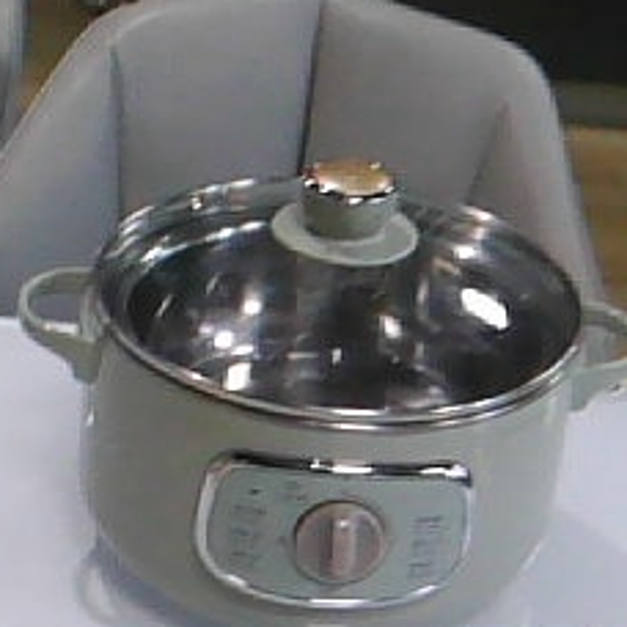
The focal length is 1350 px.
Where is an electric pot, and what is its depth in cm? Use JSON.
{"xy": [303, 512], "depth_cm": 57.7}
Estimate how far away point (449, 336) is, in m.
0.634
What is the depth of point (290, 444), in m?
0.570
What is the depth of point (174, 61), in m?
0.980
